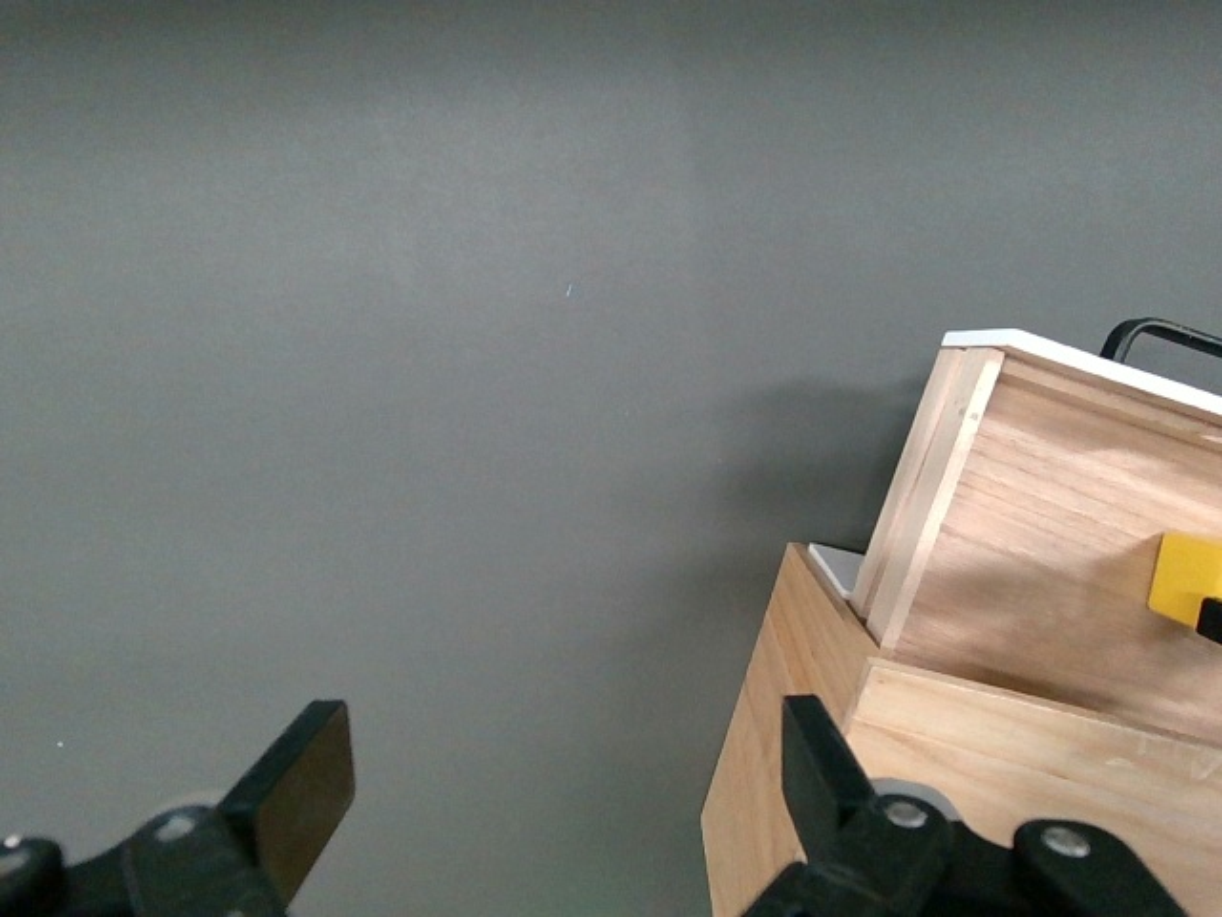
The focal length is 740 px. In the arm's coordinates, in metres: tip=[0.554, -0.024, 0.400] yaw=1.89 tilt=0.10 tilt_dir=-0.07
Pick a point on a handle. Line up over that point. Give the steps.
Handle: pixel (1165, 329)
Going straight down, the gripper lands at: (623, 452)
Offset right in the picture ≈ 0.301 m
Offset up in the picture ≈ 0.086 m
Picture right, in the arm's axes = (cos(yaw), sin(yaw)) = (cos(1.89), sin(1.89)) = (-0.314, 0.949)
Picture up, in the arm's axes = (-sin(yaw), cos(yaw)) = (-0.949, -0.314)
Move = offset right · picture right + offset up · picture up = 0.301 · (-0.314, 0.949) + 0.086 · (-0.949, -0.314) = (-0.176, 0.259) m
New position = tip + move = (0.554, -0.024) + (-0.176, 0.259) = (0.378, 0.235) m
Length of the move = √((-0.176)² + 0.259²) = 0.313 m
Lined up already (within 0.02 m)? 0.313 ≥ 0.02, so no
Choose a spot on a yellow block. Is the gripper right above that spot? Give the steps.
Yellow block: pixel (1190, 562)
Going straight down, the gripper lands at: (623, 452)
Offset right in the picture ≈ 0.334 m
Offset up in the picture ≈ -0.048 m
Picture right, in the arm's axes = (cos(yaw), sin(yaw)) = (cos(1.89), sin(1.89)) = (-0.314, 0.949)
Picture up, in the arm's axes = (-sin(yaw), cos(yaw)) = (-0.949, -0.314)
Move = offset right · picture right + offset up · picture up = 0.334 · (-0.314, 0.949) + (-0.048) · (-0.949, -0.314) = (-0.059, 0.332) m
New position = tip + move = (0.554, -0.024) + (-0.059, 0.332) = (0.495, 0.308) m
Length of the move = √((-0.059)² + 0.332²) = 0.337 m
Lined up (within 0.02 m)? 0.337 ≥ 0.02, so no
